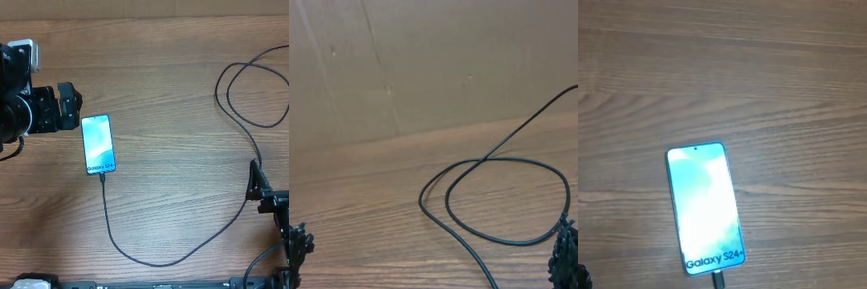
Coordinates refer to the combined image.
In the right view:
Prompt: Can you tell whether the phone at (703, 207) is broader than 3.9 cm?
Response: Yep.

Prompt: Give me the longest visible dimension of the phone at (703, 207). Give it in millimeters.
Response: Approx. 155 mm.

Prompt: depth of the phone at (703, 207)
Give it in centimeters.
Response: Approx. 42.2 cm.

